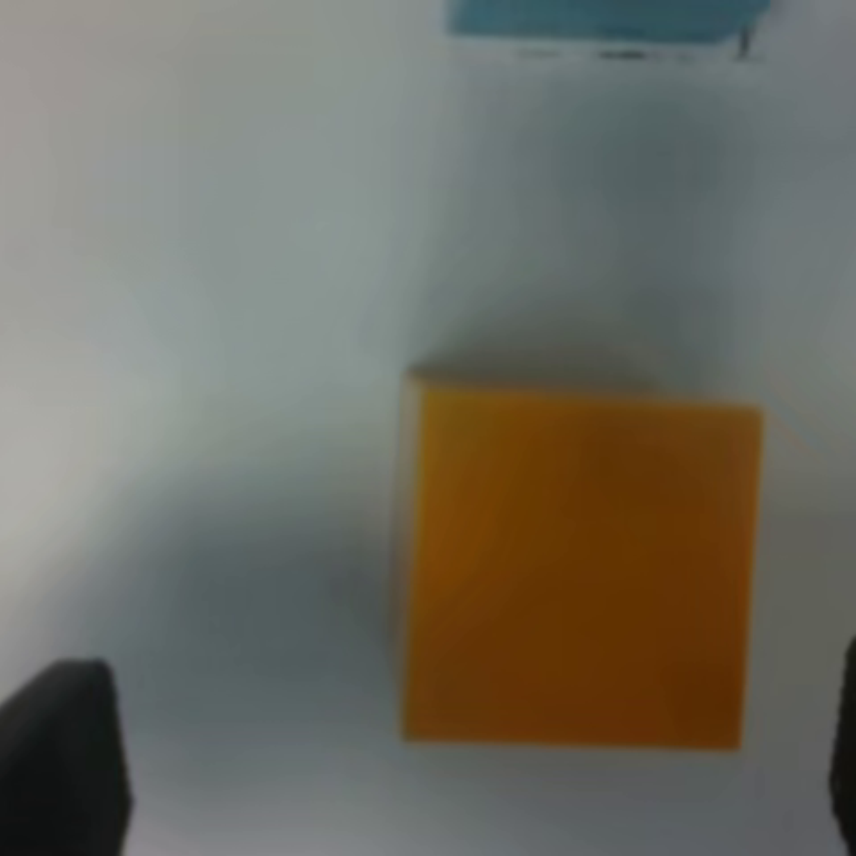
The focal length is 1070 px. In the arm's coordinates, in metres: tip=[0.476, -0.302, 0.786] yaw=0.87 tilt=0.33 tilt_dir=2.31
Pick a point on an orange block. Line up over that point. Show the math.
Orange block: at (576, 539)
Going straight down, the gripper lands at: (465, 710)
Error right in the picture ≈ 0.012 m
Error up in the picture ≈ 0.019 m
Picture right, in the arm's axes = (cos(yaw), sin(yaw)) = (cos(0.87), sin(0.87)) = (0.645, 0.764)
Picture up, in the arm's axes = (-sin(yaw), cos(yaw)) = (-0.764, 0.645)
Move = error right × picture right + error up × picture up = 0.012 × (0.645, 0.764) + 0.019 × (-0.764, 0.645) = (-0.007, 0.021) m
Target = tip + move = (0.476, -0.302) + (-0.007, 0.021) = (0.469, -0.281) m
Length of the move = √((-0.007)² + 0.021²) = 0.022 m
Lined up already (within 0.02 m)? 0.022 ≥ 0.02, so no
